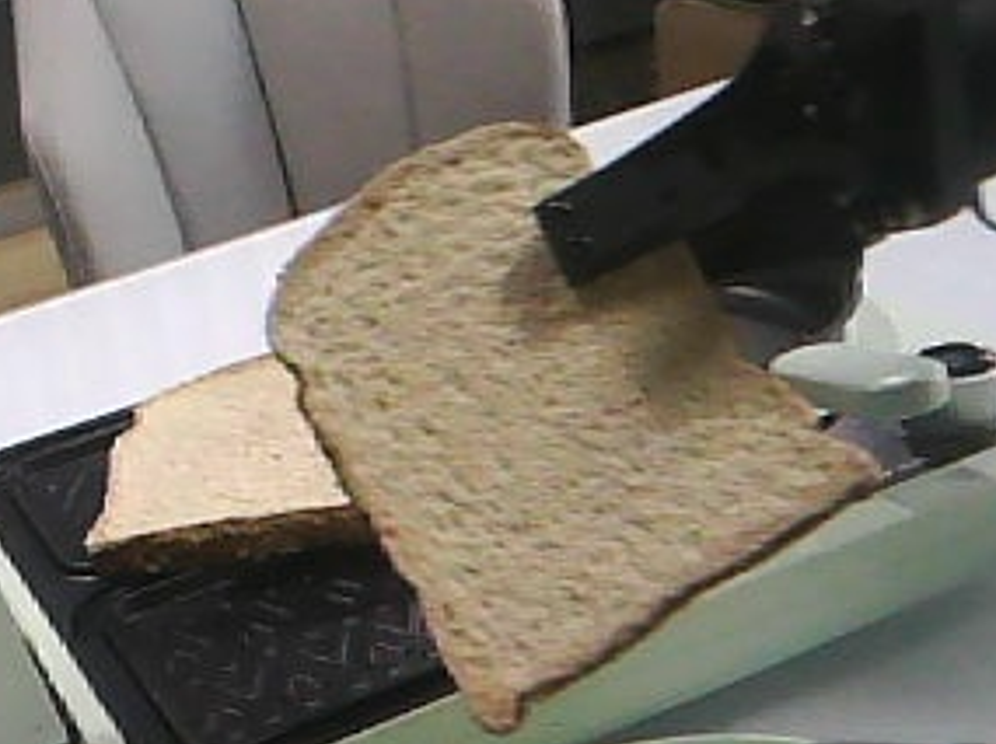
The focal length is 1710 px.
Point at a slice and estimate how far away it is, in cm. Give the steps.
Pixel: (560, 452)
Opposite edges: (363, 507), (699, 279)
Span in pixels = √((699 - 363)² + (507 - 279)²) = 406 px
Actual span ≈ 9.7 cm
Depth = focal length · actual span / span in pixels = 1710 · 9.7 / 406 = 40.9 cm
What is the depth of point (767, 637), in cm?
51.2
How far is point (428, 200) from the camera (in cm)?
44.1
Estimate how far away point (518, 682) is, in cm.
38.2
